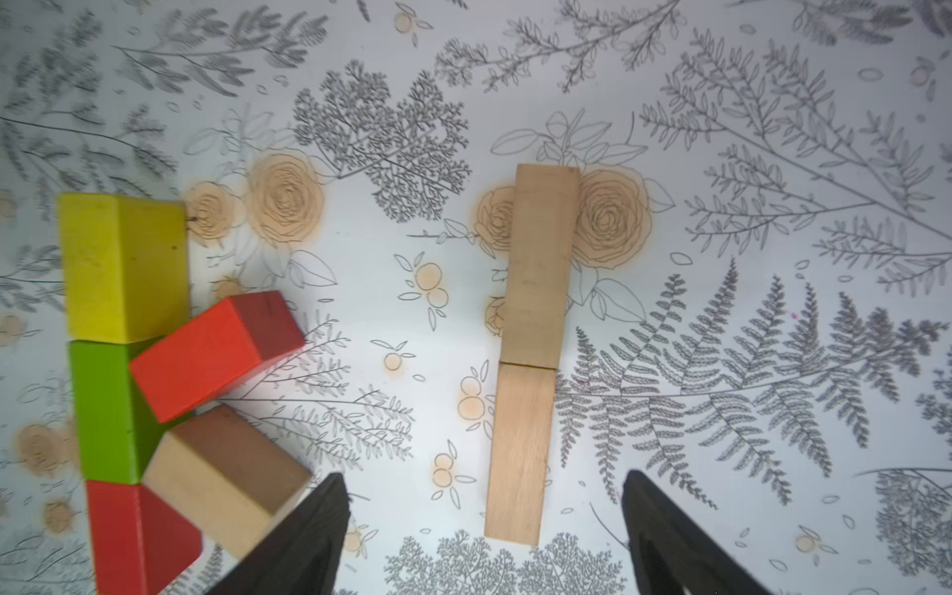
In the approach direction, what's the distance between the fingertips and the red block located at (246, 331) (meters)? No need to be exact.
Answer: ~0.05 meters
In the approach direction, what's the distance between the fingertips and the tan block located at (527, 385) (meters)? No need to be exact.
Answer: ~0.05 meters
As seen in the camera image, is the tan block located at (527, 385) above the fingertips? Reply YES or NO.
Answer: YES
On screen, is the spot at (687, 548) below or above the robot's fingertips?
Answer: below
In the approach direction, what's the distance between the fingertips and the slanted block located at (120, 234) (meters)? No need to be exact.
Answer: ~0.07 meters
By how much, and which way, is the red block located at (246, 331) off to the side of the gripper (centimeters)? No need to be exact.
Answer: left by 10 centimeters
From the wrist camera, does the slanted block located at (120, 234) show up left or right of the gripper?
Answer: left
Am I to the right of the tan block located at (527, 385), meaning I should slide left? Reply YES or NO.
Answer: NO
